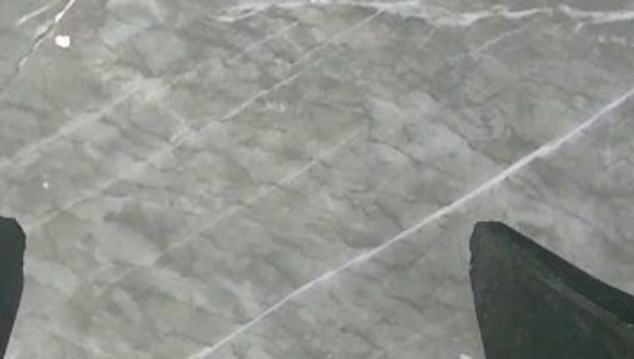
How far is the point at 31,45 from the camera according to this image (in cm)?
31.7

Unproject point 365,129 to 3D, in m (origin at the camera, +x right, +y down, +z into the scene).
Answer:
(0.018, -0.020, 0.301)

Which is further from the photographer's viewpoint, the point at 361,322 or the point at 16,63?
the point at 16,63

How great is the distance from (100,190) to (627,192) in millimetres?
200

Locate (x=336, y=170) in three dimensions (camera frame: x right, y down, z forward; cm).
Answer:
(0.7, -0.4, 29.9)

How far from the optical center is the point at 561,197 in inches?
11.47

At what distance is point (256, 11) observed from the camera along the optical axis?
31.3 cm

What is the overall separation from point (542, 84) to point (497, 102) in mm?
18

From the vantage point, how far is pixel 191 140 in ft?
1.000

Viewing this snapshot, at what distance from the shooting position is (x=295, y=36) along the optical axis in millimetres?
309

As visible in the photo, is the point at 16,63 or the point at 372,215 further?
the point at 16,63

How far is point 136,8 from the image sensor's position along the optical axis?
316mm

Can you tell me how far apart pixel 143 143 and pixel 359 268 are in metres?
0.098

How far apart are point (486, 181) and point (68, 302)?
16.6 cm

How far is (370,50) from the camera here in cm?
30.6

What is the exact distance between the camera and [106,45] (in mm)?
315

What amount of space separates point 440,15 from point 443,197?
0.073 metres

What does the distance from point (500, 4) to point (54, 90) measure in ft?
0.602

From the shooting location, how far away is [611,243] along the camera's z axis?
287mm

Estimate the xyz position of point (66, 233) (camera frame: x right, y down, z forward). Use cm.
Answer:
(-9.9, 2.1, 30.2)
